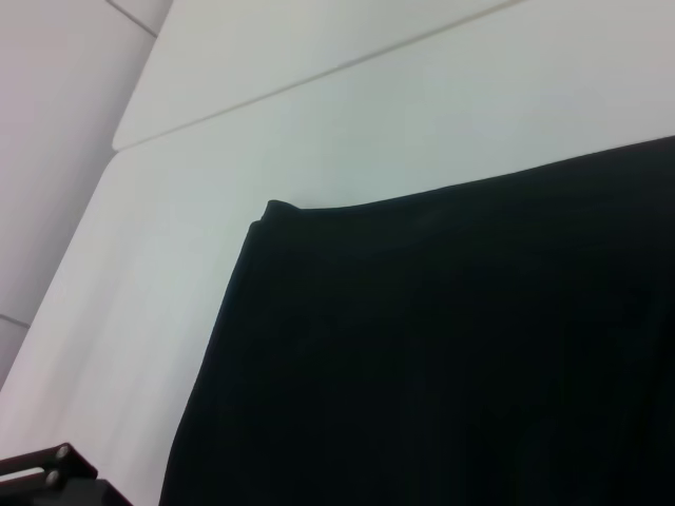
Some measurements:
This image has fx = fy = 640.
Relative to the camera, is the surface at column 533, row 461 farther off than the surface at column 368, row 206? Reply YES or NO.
NO.
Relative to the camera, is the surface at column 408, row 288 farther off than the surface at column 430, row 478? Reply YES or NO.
YES.
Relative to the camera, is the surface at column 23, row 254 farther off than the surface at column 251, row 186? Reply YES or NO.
YES.
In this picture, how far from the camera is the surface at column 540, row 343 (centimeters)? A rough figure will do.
25 centimeters.
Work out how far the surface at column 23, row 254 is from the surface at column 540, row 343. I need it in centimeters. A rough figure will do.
68 centimeters.
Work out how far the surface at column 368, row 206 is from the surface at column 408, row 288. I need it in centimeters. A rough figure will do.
7 centimeters.
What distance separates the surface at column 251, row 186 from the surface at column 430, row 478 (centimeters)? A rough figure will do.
29 centimeters.
